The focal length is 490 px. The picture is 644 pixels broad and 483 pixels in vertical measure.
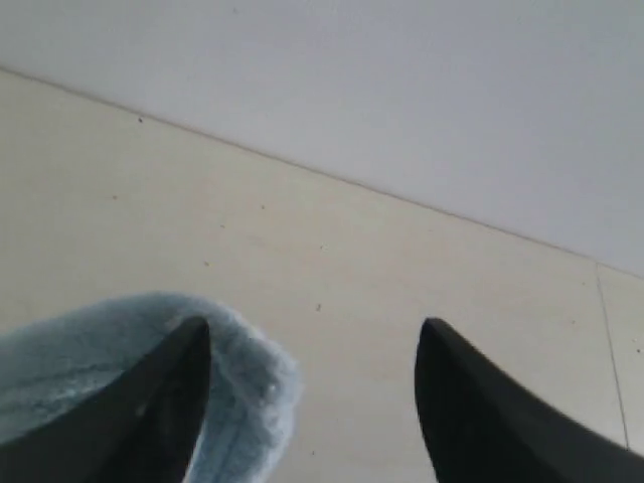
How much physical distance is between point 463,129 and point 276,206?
4.46 inches

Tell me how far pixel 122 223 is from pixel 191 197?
0.127ft

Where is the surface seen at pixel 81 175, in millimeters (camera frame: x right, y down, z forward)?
(-119, -22, 249)

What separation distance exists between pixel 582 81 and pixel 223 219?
0.187 metres

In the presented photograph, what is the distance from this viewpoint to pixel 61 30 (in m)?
0.220

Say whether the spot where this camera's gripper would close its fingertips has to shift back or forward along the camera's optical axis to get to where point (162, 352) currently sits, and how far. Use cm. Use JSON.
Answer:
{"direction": "back", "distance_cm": 2.5}

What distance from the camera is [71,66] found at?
241 mm

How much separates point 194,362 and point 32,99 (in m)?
0.213

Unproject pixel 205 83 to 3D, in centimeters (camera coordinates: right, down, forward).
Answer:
(-5.6, -6.7, 24.2)

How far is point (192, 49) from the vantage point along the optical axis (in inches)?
8.76

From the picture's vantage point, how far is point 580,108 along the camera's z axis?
0.235m

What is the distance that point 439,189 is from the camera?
0.316 metres

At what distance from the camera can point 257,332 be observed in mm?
260

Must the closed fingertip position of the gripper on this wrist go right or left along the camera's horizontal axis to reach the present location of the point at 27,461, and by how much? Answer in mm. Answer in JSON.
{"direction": "left", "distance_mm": 35}

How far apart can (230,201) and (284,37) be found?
10.3cm

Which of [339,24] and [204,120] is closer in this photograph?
[339,24]

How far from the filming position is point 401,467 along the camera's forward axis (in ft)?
0.882

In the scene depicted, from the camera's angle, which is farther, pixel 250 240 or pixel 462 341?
pixel 250 240

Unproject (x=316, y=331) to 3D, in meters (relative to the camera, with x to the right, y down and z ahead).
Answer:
(-0.002, 0.062, 0.276)

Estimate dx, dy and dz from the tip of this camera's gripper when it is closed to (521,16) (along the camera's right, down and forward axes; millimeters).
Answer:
(77, -109, 70)

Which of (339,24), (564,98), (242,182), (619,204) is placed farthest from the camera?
(619,204)

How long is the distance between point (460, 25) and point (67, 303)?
8.12 inches

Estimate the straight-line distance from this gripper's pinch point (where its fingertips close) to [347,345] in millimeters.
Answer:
166

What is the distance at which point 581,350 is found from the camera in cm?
36.4

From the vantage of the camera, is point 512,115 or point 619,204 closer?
point 512,115

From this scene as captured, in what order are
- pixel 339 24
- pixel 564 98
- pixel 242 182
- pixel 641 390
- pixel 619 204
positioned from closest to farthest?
pixel 339 24 → pixel 564 98 → pixel 242 182 → pixel 619 204 → pixel 641 390

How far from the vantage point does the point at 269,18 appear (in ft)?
0.665
